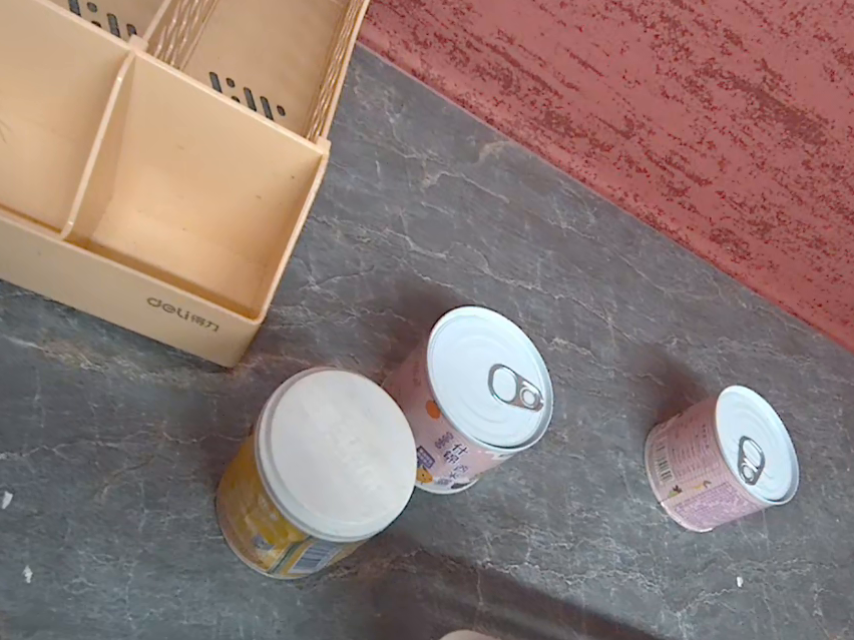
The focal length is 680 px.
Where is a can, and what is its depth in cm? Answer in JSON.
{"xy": [470, 387], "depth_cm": 33.2}
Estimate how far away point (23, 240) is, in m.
0.27
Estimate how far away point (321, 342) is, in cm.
37.0
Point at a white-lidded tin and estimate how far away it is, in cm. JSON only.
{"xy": [724, 470], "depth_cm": 41.3}
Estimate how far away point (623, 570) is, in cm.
41.3
